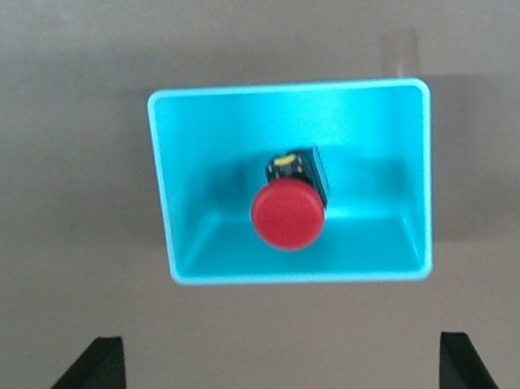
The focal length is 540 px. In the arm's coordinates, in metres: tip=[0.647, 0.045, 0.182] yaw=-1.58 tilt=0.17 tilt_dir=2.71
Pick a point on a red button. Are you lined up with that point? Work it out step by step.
Red button: at (288, 218)
Spot straight below the gripper: (314, 212)
Error right in the picture ≈ -0.013 m
Error up in the picture ≈ -0.004 m
Picture right, in the arm's axes = (cos(yaw), sin(yaw)) = (cos(-1.58), sin(-1.58)) = (-0.009, -1.000)
Picture up, in the arm's axes = (-sin(yaw), cos(yaw)) = (1.000, -0.009)
Move = error right × picture right + error up × picture up = -0.013 × (-0.009, -1.000) + (-0.004) × (1.000, -0.009) = (-0.004, 0.013) m
Goal = tip + move = (0.647, 0.045) + (-0.004, 0.013) = (0.643, 0.058) m
Distance to move = √((-0.004)² + 0.013²) = 0.014 m
Lined up (within 0.02 m)? 0.014 < 0.02, so yes
